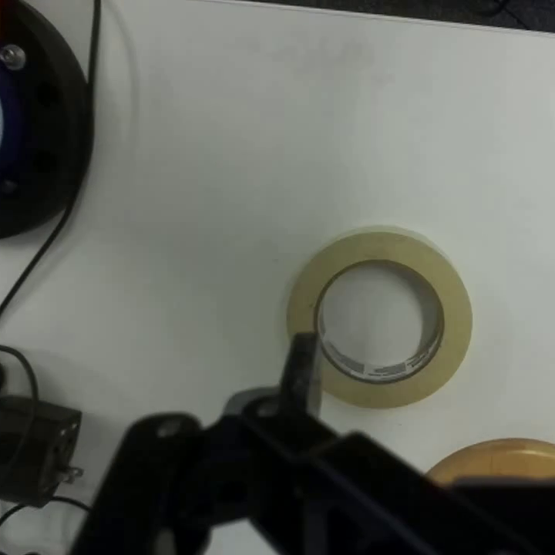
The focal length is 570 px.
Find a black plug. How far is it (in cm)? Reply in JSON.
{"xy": [22, 446], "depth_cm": 36.7}
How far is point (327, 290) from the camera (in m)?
0.376
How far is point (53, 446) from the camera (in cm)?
37.8
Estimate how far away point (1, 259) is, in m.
0.390
